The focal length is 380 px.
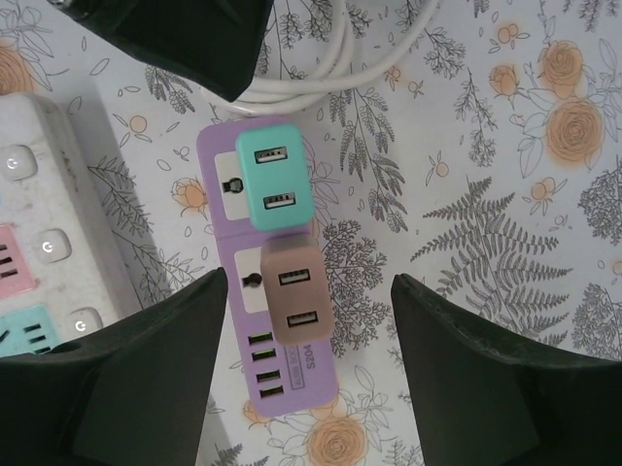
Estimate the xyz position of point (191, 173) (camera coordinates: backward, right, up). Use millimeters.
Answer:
(-217, -69, 33)

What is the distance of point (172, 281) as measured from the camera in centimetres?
22.4

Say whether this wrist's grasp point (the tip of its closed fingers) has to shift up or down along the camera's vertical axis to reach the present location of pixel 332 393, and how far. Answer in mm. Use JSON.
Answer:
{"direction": "down", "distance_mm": 71}

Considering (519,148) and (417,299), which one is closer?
(417,299)

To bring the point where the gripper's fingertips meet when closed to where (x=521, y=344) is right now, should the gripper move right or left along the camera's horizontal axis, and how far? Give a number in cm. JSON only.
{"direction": "right", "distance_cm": 4.5}

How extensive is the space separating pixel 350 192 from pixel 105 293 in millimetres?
143

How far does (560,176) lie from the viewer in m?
0.244

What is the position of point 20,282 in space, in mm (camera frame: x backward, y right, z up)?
(-185, -143, -25)

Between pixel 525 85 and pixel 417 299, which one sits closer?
pixel 417 299

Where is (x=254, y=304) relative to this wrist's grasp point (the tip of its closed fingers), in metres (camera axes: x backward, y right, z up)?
(-0.050, -0.029, -0.019)

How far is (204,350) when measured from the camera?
0.389ft

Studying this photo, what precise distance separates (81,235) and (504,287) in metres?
0.250

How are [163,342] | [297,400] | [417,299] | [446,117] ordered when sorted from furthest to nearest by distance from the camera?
1. [446,117]
2. [297,400]
3. [417,299]
4. [163,342]

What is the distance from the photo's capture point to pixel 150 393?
0.080 meters

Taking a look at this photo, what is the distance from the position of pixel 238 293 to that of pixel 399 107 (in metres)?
0.142

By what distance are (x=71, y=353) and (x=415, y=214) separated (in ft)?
0.662

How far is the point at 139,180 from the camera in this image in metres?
0.215

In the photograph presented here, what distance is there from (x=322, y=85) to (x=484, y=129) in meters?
0.109

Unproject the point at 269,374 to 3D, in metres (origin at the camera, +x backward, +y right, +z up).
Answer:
(-0.209, -0.024, -0.078)

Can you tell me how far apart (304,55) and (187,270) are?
0.141 meters

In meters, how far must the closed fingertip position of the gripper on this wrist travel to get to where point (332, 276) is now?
0.087

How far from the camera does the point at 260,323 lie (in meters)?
0.201

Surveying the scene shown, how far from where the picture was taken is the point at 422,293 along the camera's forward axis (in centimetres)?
11.7

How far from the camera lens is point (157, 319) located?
93 mm

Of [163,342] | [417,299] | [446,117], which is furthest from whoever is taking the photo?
[446,117]

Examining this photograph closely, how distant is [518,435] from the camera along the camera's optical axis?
62 mm
